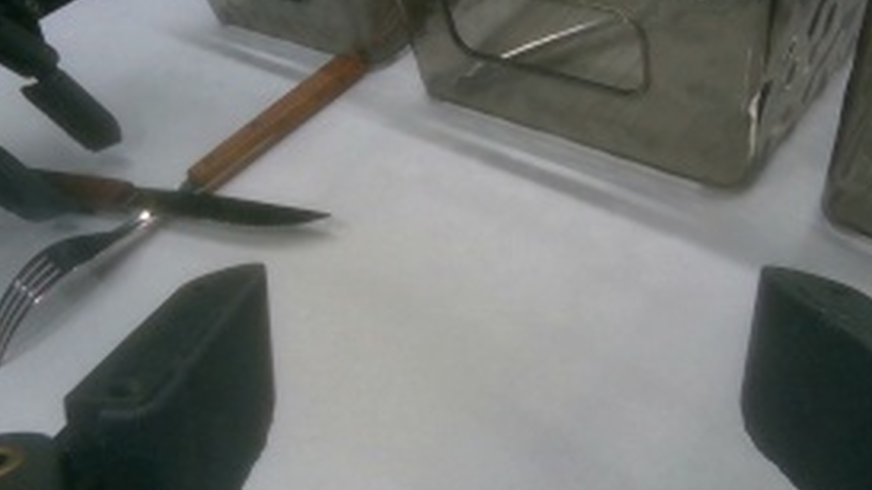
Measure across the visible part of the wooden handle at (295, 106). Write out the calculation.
Physical span ≈ 9.8 cm
Edges: (195, 185), (358, 58)
Span in the image = √((358 - 195)² + (185 - 58)²) = 207 px
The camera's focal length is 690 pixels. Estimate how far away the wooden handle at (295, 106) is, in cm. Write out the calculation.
Distance from the camera = focal length × physical span / span in the image = 690 × 9.8 / 207 = 32.7 cm
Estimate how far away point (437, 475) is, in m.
0.190
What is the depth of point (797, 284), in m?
0.089
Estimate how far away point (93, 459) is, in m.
0.065
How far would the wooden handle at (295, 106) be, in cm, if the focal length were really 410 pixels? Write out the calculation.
Distance from the camera = focal length × physical span / span in the image = 410 × 9.8 / 207 = 19.4 cm
